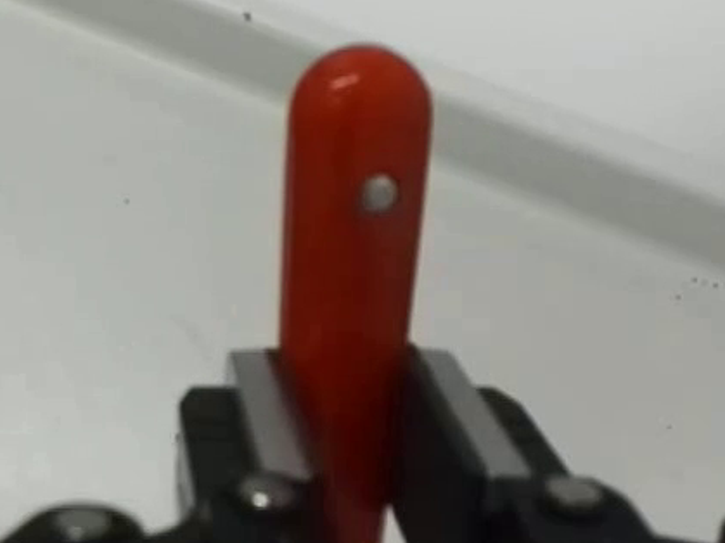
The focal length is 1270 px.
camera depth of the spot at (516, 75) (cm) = 42.9
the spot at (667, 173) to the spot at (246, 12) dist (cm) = 12.8
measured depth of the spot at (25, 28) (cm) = 39.4
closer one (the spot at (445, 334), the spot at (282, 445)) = spot at (282, 445)
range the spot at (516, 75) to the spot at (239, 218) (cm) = 11.0
